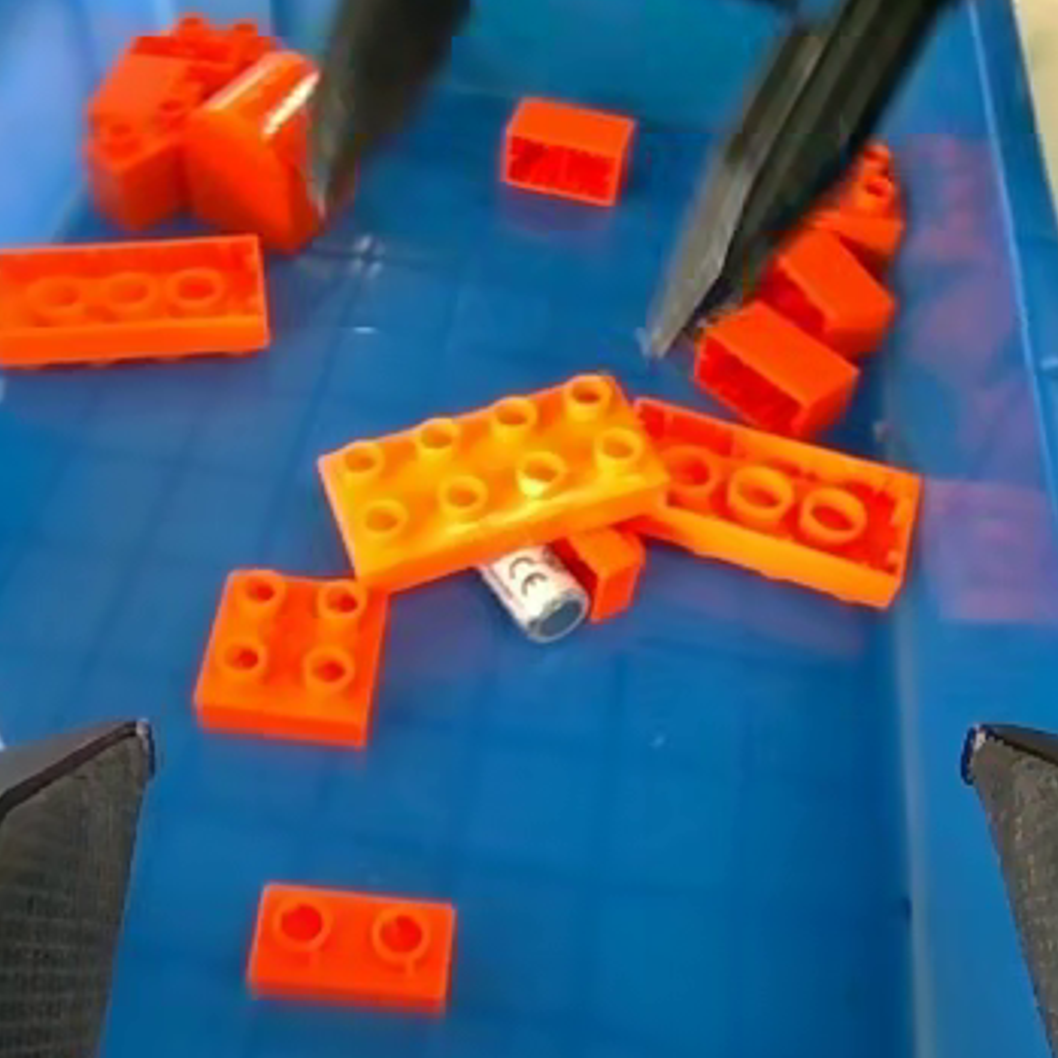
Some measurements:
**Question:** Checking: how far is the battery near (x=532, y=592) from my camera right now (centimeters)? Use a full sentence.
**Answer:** In camera coordinates, the battery near (x=532, y=592) has a depth of 22.2 cm.

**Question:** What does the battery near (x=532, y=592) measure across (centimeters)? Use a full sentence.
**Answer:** The real width of the battery near (x=532, y=592) is roughly 1.4 cm.

